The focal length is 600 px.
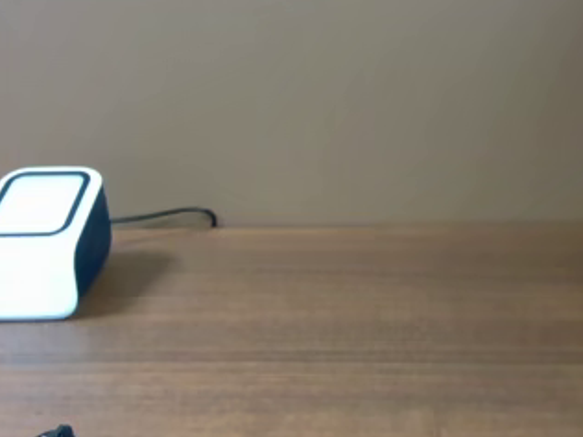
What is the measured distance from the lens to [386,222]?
630mm

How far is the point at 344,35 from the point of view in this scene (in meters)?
0.56

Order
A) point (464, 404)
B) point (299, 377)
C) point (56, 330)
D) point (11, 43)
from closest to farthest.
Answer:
point (464, 404)
point (299, 377)
point (56, 330)
point (11, 43)

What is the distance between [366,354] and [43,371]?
0.22m

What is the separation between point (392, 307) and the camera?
0.48 m

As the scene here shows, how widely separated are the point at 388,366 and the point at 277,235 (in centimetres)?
23.8

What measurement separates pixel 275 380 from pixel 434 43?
1.126ft

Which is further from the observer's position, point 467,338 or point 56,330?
point 56,330

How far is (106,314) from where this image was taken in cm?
49.7

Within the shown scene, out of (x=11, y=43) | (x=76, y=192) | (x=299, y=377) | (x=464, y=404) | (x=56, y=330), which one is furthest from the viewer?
(x=11, y=43)

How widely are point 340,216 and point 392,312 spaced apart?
7.15 inches

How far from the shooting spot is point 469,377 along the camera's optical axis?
38.9 cm

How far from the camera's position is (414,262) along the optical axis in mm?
542

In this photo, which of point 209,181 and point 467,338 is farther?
point 209,181

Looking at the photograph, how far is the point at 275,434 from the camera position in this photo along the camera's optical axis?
357 mm

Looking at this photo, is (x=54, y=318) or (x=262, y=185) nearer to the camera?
(x=54, y=318)

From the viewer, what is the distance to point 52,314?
0.49m

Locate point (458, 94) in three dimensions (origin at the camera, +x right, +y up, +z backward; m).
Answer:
(0.163, 0.120, -0.570)

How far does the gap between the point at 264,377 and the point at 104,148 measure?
0.32 metres

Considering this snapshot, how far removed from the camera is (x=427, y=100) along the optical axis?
57.5 cm

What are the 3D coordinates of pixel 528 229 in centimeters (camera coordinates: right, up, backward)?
(24.6, -1.1, -59.5)

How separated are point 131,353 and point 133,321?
0.04 m

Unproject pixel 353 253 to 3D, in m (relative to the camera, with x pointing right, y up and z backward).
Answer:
(0.060, -0.034, -0.570)
